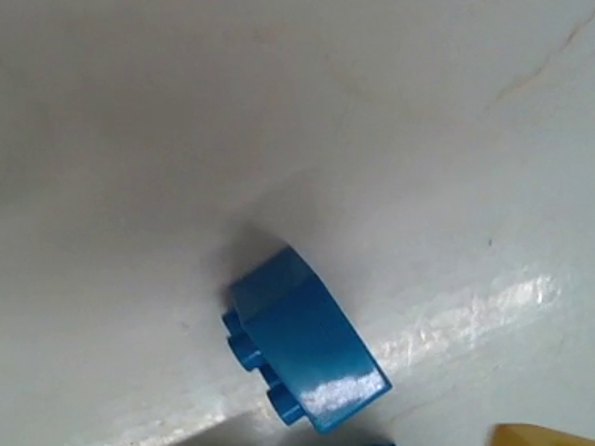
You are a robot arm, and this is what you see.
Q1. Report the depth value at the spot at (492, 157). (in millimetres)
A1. Approximately 165 millimetres.

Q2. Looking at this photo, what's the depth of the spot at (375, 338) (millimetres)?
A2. Approximately 167 millimetres.

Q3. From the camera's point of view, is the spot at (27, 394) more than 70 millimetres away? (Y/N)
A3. Y.

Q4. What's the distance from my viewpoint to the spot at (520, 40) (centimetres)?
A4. Approximately 16.1 centimetres.

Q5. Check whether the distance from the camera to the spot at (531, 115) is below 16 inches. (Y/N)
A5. Y.

